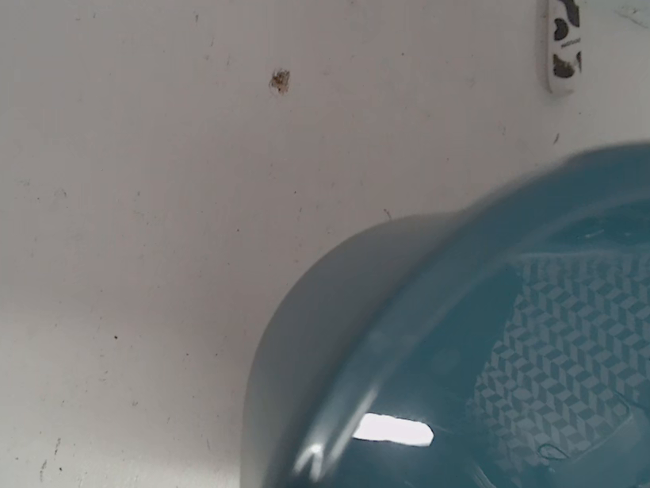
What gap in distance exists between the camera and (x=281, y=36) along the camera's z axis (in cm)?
24.9

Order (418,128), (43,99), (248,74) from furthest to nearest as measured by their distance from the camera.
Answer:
(418,128), (248,74), (43,99)

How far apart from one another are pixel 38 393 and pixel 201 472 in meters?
0.076

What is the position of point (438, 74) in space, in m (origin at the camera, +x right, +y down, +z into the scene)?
(0.051, -0.076, 0.279)

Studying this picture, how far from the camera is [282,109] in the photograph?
247 mm

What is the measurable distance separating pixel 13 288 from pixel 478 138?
0.739ft

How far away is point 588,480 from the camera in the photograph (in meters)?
0.180

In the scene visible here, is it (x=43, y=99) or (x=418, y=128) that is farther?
(x=418, y=128)

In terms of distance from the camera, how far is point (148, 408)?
0.213 m

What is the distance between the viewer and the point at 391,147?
0.266 m

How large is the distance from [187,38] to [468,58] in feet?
0.455

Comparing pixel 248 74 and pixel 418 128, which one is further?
pixel 418 128

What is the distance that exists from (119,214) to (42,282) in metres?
0.042

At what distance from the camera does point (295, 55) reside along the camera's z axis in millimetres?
252

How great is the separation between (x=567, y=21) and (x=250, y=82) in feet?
0.540

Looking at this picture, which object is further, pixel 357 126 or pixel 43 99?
pixel 357 126

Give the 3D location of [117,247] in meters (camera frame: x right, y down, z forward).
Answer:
(-0.088, 0.002, 0.213)

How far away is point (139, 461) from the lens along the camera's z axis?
0.210 metres

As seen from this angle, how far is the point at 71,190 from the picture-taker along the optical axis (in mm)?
208

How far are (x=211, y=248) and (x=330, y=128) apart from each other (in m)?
0.077

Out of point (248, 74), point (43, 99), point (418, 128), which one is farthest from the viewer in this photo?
point (418, 128)

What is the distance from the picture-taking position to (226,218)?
233 mm

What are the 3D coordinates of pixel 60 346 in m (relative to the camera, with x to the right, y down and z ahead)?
(-0.109, 0.040, 0.201)
